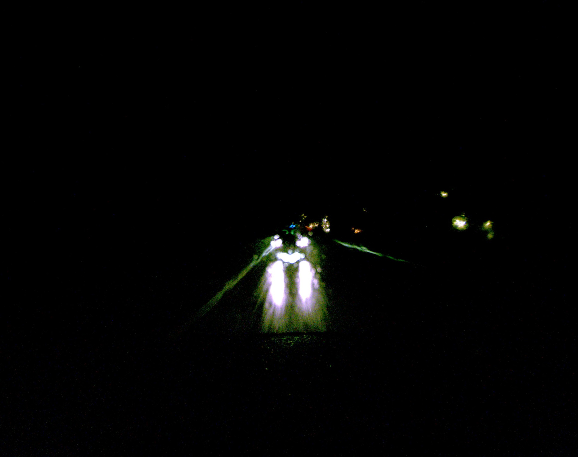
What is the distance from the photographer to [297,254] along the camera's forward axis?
1067cm

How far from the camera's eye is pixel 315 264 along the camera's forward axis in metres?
9.17

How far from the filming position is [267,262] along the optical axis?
33.8 ft

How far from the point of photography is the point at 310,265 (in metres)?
9.11

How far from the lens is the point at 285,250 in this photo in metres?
10.7

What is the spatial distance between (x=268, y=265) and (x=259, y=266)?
1.47 feet

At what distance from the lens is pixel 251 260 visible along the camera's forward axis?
995 centimetres

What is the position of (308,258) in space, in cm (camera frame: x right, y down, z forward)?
(105, 152, 1135)

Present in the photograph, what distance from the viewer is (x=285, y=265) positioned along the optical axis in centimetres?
1069

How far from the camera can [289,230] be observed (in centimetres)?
1237

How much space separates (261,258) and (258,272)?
3.16 m

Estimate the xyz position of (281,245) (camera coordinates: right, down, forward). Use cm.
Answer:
(-50, 82, 1107)

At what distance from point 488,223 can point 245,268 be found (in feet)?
310

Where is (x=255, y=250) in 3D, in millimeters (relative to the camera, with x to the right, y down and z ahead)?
(-2259, 1318, 13372)

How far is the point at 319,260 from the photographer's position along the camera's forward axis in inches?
403
